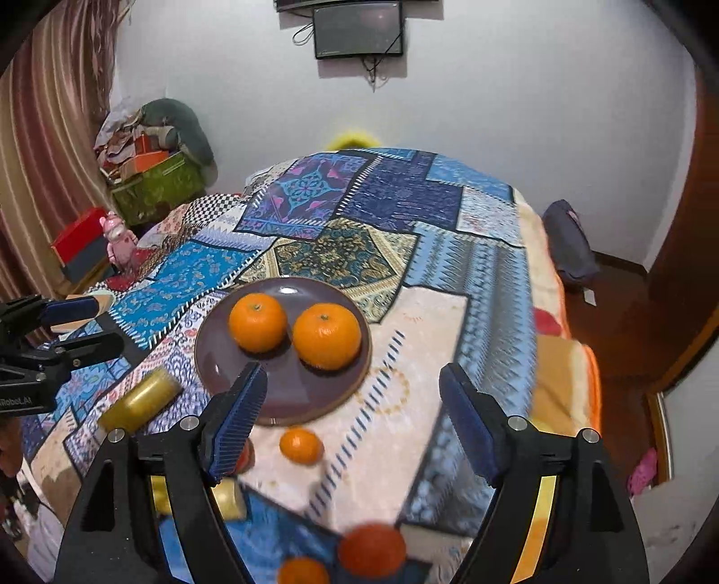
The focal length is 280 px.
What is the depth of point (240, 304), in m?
0.277
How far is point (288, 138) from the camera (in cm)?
125.7
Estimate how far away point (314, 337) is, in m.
0.254
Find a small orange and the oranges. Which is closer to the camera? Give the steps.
Small orange: pixel (300, 444), depth ~ 19.5 cm
Oranges: pixel (256, 321), depth ~ 26.6 cm
Comparison: 19.5 < 26.6
Closer to the camera: small orange
